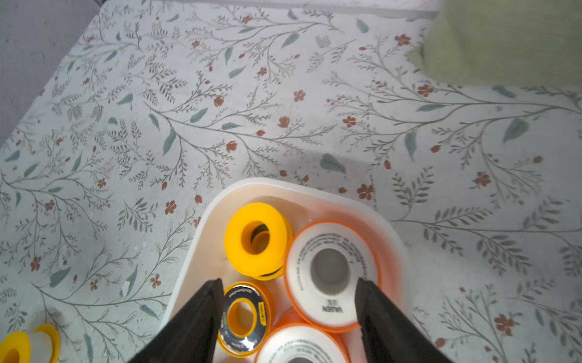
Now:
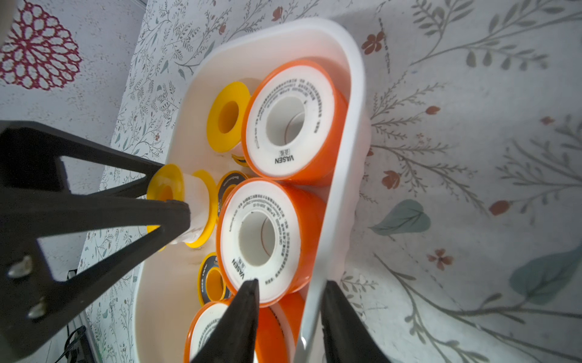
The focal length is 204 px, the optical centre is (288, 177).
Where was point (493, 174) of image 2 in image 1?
[438, 319]
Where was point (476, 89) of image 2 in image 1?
[429, 256]
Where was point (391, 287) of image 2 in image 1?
out of view
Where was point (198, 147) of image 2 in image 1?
[203, 250]
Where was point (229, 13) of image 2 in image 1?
[229, 90]
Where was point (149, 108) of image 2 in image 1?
[91, 140]
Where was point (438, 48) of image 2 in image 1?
[408, 218]
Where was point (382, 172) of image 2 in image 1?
hidden
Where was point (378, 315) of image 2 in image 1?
out of view
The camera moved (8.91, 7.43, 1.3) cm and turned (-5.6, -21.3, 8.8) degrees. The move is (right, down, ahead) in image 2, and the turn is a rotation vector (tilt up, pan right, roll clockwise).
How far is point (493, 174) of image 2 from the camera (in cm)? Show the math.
Same point in image 1: (438, 319)
Lens distortion: small, but non-square pixels can throw off triangulation
Depth ≈ 10.8 cm
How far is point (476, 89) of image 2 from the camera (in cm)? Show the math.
Same point in image 1: (429, 256)
Lens distortion: small, but non-square pixels can throw off triangulation
Depth ≈ 11.8 cm
